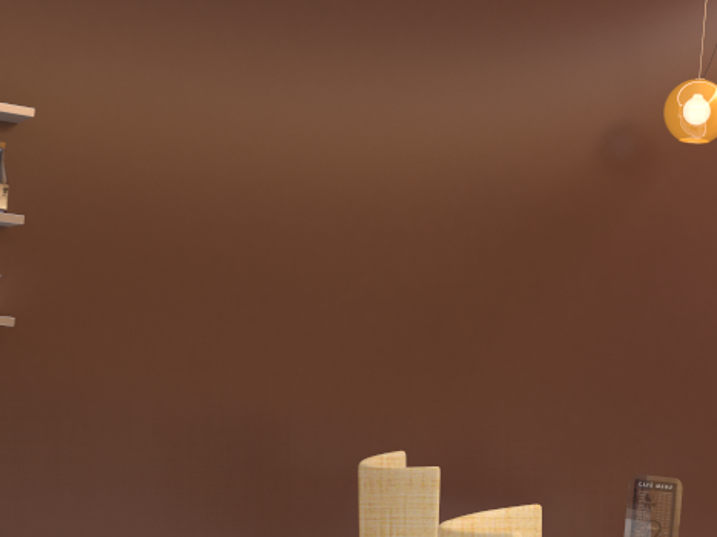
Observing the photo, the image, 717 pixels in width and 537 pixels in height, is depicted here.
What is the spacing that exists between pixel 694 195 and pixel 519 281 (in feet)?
3.30

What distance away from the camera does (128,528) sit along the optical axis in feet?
20.0

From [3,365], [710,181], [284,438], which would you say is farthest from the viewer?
[710,181]

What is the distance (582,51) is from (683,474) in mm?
2165

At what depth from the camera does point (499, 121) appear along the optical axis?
6653mm

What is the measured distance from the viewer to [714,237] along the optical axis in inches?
267

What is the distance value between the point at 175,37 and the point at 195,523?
220cm

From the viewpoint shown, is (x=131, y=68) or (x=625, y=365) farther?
(x=625, y=365)

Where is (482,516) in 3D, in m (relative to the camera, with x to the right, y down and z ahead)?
(0.32, 0.65, 3.52)

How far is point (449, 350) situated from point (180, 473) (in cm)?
140

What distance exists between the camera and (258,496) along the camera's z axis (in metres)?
6.30

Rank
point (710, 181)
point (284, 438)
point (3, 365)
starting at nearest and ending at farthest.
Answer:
point (3, 365)
point (284, 438)
point (710, 181)

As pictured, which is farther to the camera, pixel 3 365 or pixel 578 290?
pixel 578 290

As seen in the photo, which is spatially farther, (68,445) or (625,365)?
(625,365)

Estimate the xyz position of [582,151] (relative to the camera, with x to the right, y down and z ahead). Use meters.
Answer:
(1.11, -0.58, 6.71)

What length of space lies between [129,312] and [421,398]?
1.44 metres

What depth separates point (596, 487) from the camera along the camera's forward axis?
663 centimetres

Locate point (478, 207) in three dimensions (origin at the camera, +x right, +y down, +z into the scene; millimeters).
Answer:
(583, -293, 6613)

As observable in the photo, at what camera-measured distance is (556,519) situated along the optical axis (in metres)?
6.60

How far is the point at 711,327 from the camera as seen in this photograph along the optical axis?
22.1 feet

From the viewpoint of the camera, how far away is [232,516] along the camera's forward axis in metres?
6.26

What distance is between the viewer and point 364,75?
651 cm

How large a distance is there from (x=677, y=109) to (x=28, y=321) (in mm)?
3020
